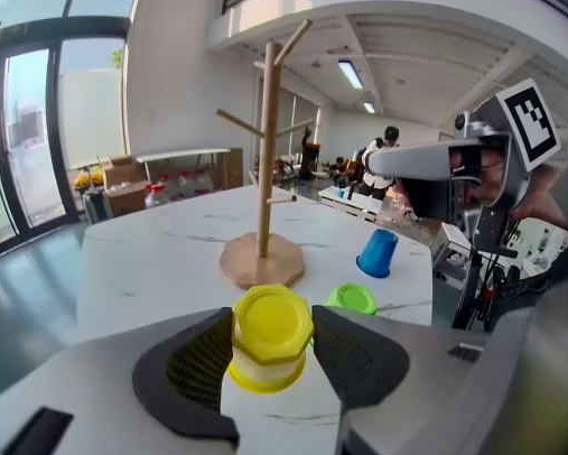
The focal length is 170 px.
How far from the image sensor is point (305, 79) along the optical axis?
3.480 metres

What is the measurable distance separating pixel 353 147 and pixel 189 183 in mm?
5246

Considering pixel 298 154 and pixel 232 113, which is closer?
pixel 232 113

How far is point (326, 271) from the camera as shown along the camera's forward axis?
311 millimetres

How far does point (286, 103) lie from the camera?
375.8 cm

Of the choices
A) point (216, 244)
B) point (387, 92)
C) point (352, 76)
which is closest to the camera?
point (216, 244)

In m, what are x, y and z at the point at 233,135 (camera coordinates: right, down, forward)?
(-0.920, -1.725, 2.799)

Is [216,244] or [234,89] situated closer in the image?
[216,244]

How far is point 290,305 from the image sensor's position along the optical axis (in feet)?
0.312

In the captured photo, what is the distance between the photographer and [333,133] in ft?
17.517

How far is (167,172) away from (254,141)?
81.52 inches

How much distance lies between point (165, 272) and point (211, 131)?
9.510 ft

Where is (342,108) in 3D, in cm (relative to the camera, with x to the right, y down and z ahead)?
(206.2, -406.3, 491.8)

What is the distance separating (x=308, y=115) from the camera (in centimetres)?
468.7

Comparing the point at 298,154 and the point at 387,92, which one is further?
the point at 298,154

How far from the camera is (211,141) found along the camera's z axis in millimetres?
2490

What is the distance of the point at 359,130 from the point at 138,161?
19.584 feet

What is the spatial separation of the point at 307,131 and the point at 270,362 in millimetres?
4802

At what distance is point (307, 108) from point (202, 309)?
5.772m

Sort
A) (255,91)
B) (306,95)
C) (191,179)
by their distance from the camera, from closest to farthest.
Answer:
1. (191,179)
2. (255,91)
3. (306,95)

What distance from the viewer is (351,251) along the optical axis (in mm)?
376

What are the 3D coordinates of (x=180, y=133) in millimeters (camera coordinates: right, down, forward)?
(-1501, -1380, 2017)

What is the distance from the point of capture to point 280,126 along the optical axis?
3948 millimetres
